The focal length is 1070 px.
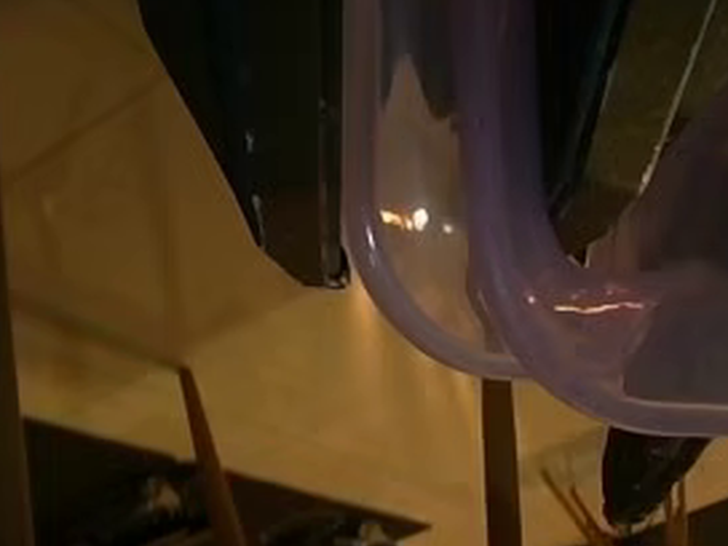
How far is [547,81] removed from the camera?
0.08 m

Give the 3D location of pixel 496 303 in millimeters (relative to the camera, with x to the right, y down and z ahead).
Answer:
(11, 3, 90)

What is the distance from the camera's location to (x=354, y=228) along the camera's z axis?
0.09 m

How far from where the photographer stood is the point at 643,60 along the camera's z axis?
0.239 feet

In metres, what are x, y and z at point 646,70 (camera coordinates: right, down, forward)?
(0.019, -0.013, 0.073)

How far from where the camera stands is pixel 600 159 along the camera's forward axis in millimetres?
79

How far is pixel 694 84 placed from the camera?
77 millimetres

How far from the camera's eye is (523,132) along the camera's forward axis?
0.265 ft

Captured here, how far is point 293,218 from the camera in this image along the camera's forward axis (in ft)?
0.28

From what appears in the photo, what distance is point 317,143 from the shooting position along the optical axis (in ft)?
0.26

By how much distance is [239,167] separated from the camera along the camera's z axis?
0.08 metres
